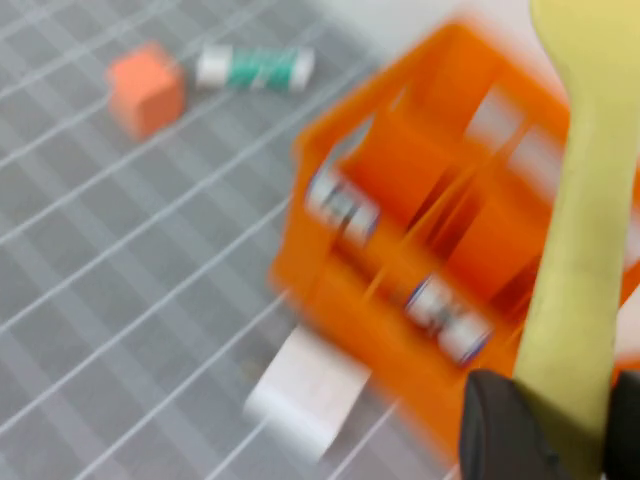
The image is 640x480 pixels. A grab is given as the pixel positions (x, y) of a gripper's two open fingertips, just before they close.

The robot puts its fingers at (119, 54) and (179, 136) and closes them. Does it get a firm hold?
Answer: Yes

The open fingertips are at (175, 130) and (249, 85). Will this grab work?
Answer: No

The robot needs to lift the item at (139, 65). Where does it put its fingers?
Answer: [[107, 117], [182, 75]]

